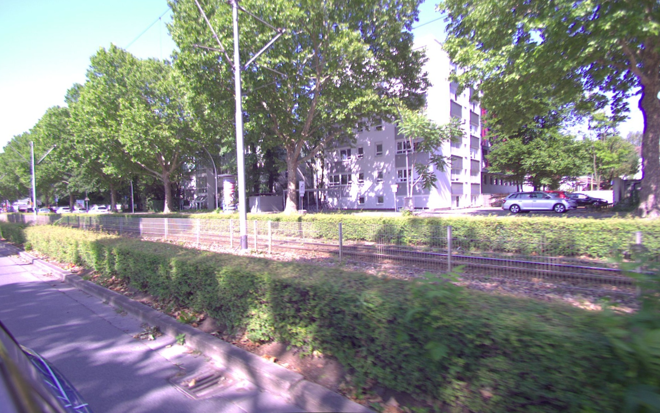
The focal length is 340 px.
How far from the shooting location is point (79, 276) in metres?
7.67

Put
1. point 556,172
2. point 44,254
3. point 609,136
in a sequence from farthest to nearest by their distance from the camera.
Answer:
1. point 609,136
2. point 556,172
3. point 44,254

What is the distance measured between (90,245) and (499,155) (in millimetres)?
40791

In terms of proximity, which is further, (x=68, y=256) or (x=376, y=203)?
(x=376, y=203)

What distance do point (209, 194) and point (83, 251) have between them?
5327cm

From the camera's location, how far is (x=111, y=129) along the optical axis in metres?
40.6

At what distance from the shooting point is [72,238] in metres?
8.58

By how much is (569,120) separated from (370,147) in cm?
2188

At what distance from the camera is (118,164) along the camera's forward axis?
50.8 m

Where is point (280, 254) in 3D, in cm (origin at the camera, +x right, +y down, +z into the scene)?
(-130, 138, 999)

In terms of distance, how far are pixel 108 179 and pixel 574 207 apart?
6517 cm

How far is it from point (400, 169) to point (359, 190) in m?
5.63

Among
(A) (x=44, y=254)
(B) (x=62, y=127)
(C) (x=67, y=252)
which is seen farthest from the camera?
(B) (x=62, y=127)

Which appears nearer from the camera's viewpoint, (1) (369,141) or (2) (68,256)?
(2) (68,256)

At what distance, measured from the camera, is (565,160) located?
3553 centimetres

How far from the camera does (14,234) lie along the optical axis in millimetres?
13687

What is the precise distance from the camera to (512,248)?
27.3ft

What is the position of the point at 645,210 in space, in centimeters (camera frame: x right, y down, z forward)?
(1448, 22, 1549)

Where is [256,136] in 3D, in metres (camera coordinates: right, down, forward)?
(-6.97, -6.82, 34.86)

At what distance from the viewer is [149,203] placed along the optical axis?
58276 mm

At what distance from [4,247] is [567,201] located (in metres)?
28.8

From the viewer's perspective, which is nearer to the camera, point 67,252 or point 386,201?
point 67,252

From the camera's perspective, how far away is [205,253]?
10.5 metres
